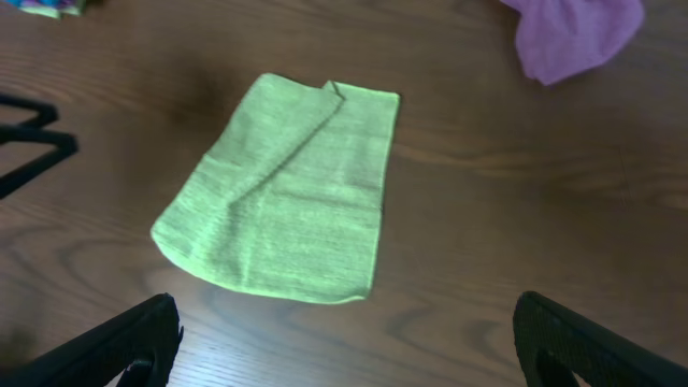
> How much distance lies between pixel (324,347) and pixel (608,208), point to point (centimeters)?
That's roughly 39.0 cm.
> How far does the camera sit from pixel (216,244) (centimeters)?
Around 43.0 cm.
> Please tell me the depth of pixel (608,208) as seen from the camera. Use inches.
Somewhere near 16.9 in.
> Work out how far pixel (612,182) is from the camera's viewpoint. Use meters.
Roughly 0.438 m.
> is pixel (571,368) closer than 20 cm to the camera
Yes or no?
yes
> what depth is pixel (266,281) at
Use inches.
Depth: 17.1 in.
